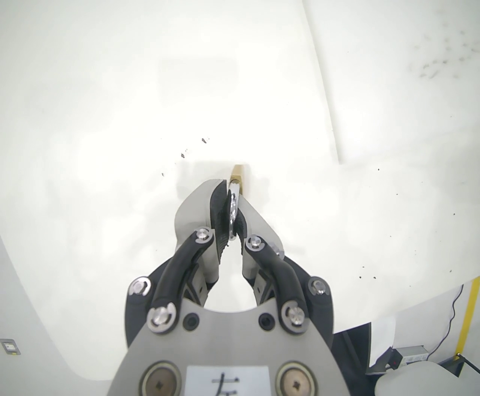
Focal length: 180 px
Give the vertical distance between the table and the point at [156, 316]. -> It's 4.9 inches up.
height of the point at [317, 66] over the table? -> It's 0.0 inches up.
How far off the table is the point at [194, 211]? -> It's 2.9 inches up.
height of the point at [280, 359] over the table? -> It's 5.3 inches up.
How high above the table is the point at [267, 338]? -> Its height is 5.1 inches.
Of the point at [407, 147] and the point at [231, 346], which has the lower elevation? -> It's the point at [407, 147].
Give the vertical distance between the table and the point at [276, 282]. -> Its height is 4.4 inches.
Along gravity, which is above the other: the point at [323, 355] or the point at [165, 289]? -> The point at [323, 355] is higher.
